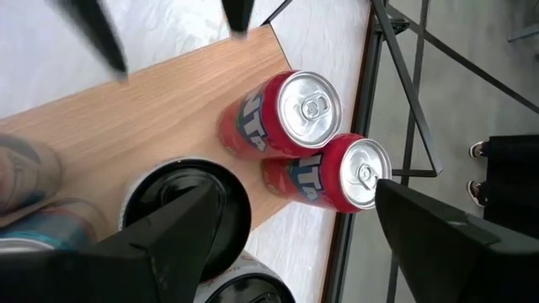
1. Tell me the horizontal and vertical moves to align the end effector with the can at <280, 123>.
Along its own axes, the gripper should go toward the can at <280, 123> by 0.3 centimetres to the left and 0.9 centimetres up.
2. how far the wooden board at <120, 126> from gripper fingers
The Euclidean distance from the gripper fingertips to the wooden board at <120, 126> is 19.9 centimetres.
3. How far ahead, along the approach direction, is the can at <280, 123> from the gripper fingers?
The along-axis distance from the fingertips to the can at <280, 123> works out to 8.1 centimetres.
